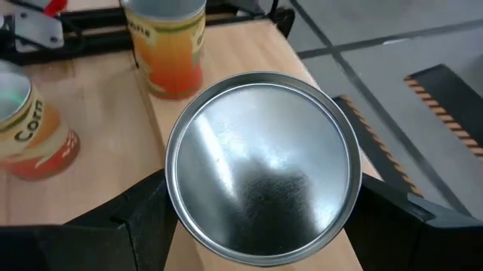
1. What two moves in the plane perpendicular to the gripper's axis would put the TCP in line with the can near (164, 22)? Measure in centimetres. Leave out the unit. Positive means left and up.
[6.7, 7.0]
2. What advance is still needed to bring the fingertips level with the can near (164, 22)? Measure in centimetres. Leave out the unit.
10.5
